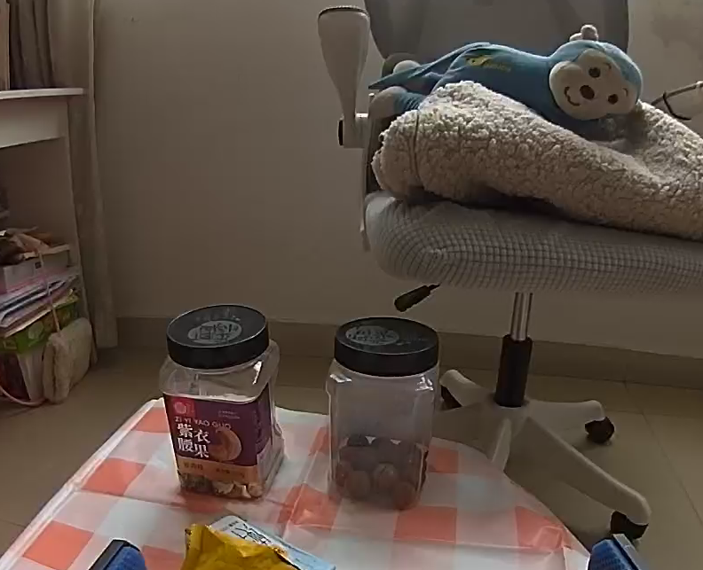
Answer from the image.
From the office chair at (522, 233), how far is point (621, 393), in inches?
37.1
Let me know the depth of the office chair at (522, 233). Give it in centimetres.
53.4
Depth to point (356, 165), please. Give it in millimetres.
1288
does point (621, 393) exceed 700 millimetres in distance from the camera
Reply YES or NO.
YES.
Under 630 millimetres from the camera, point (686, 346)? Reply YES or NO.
NO.
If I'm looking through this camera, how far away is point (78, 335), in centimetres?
125.5
